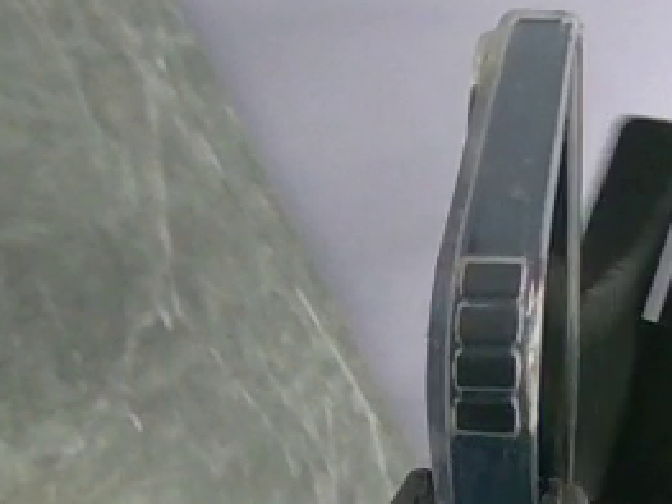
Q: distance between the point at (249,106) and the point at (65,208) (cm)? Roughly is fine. 29 cm
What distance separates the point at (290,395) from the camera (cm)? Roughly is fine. 65 cm
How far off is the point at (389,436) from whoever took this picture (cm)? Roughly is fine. 73 cm
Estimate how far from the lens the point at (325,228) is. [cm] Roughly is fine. 81 cm
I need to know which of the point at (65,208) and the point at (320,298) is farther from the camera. The point at (320,298)
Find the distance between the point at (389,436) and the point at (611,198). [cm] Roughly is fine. 48 cm
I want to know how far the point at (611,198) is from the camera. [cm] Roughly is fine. 27 cm
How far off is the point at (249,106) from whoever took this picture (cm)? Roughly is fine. 82 cm
